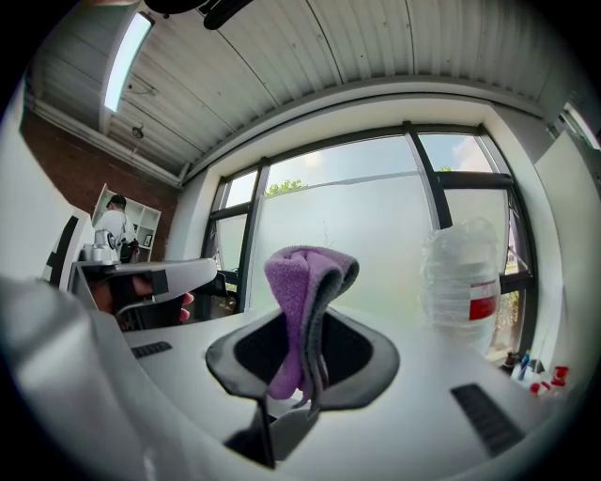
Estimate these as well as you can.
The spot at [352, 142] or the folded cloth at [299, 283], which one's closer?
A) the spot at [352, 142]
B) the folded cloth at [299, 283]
B) the folded cloth at [299, 283]

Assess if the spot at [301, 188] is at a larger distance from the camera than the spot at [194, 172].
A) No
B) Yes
A) No

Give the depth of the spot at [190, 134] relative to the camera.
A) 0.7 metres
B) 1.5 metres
B) 1.5 metres

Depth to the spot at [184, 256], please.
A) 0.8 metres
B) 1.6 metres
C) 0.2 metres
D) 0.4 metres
B) 1.6 metres

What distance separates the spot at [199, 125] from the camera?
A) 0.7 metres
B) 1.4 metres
B) 1.4 metres

